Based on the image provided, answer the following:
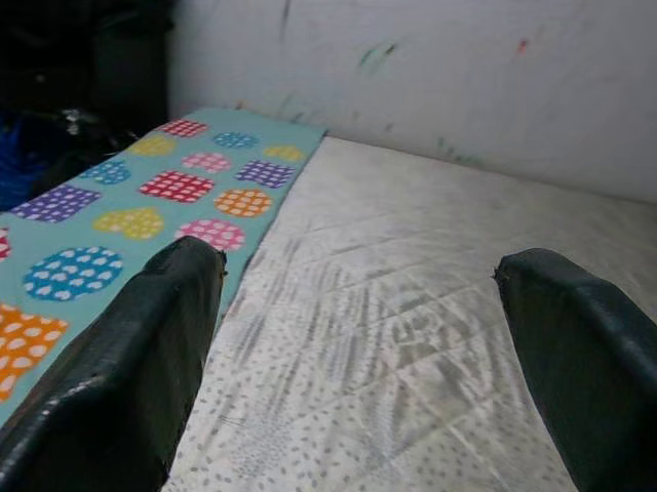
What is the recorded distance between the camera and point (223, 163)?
3.501 ft

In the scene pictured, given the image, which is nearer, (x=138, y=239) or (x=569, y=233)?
(x=138, y=239)

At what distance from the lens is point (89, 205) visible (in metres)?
0.818

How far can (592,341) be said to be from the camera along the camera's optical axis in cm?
6.8

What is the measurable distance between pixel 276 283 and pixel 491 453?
395 mm

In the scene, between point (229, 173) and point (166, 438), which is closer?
point (166, 438)

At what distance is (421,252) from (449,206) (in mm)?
273

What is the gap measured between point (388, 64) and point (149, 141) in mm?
751

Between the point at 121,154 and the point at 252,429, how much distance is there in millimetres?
805

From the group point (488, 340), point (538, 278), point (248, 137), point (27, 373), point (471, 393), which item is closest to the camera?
point (538, 278)

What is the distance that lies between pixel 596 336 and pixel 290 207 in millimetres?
887

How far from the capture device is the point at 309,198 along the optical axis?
3.268ft

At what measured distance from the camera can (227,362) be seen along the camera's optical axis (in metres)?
0.556

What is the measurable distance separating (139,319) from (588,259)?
3.607ft

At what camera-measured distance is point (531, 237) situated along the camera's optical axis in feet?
3.325

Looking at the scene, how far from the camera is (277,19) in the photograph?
4.277 feet

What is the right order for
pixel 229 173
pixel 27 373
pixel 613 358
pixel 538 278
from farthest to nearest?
pixel 229 173
pixel 27 373
pixel 538 278
pixel 613 358

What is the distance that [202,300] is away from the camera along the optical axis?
0.281ft

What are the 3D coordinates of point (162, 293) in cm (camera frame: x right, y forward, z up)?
(-2.7, 6.9, -0.9)

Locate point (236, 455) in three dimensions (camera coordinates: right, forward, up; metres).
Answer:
(-0.099, 0.454, -0.232)

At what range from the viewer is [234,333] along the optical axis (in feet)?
1.968

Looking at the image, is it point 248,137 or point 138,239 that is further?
point 248,137

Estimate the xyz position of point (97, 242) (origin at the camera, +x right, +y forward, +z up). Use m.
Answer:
(-0.399, 0.725, -0.001)
